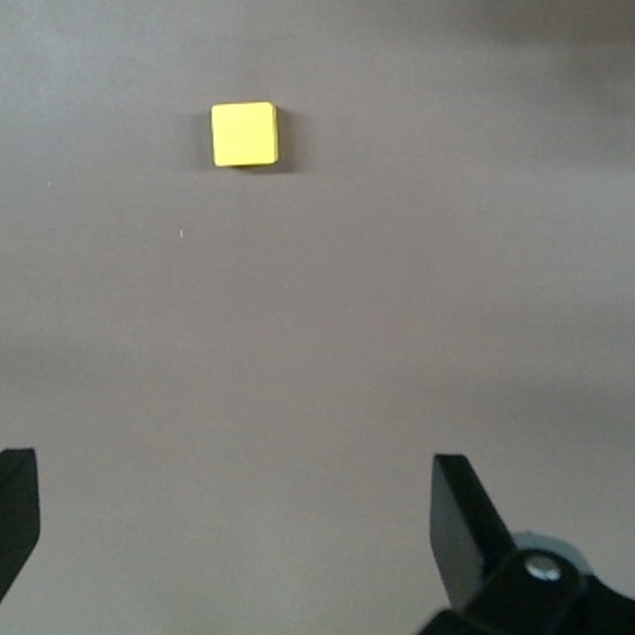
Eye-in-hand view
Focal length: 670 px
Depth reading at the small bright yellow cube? 545 mm
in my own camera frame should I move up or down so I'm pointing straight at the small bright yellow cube up
